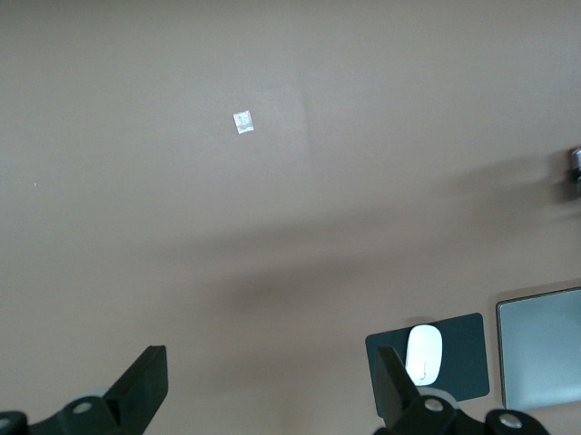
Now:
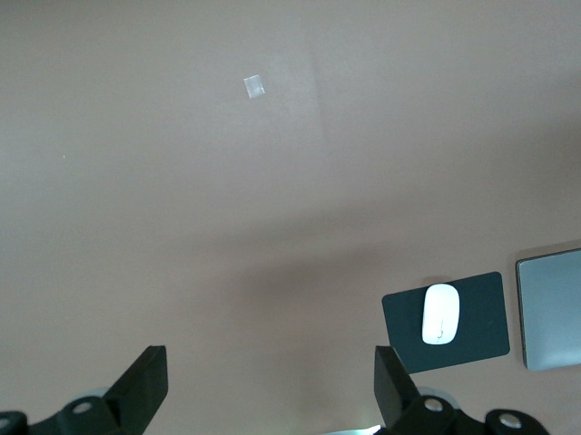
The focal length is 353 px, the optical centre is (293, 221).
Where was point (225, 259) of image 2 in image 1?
[206, 296]
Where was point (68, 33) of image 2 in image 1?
[50, 57]
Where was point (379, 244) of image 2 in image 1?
[363, 283]
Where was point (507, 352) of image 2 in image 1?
[487, 392]
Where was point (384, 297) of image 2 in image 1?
[368, 337]
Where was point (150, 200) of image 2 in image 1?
[128, 233]
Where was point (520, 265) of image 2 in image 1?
[500, 307]
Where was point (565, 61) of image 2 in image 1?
[541, 114]
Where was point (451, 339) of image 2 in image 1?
[434, 380]
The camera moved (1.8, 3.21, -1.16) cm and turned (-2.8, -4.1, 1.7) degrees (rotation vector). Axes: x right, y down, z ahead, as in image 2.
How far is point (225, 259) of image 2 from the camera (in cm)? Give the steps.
In image 1: (206, 296)
Lens distortion: small
With the camera's turn undone = (206, 296) rotated by (2.8, 4.1, -1.7) degrees = (235, 279)
Shift in y = 279 - 259 = 20 px
Pixels from centre = 279 - 221 = 58 px
Depth = (focal length * move down - pixels from centre * move ahead) / shift = (353 * 3.21 - 58 * (-1.16)) / 20 = (1133.13 - (-67.28)) / 20 = 1200.41 / 20 = 60.0 cm
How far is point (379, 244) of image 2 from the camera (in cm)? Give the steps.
In image 1: (363, 283)
Lens distortion: small
With the camera's turn undone = (363, 283) rotated by (2.8, 4.1, -1.7) degrees = (391, 264)
Shift in y = 264 - 244 = 20 px
Pixels from centre = 264 - 221 = 43 px
Depth = (focal length * move down - pixels from centre * move ahead) / shift = (353 * 3.21 - 43 * (-1.16)) / 20 = (1133.13 - (-49.88)) / 20 = 1183.01 / 20 = 59.2 cm
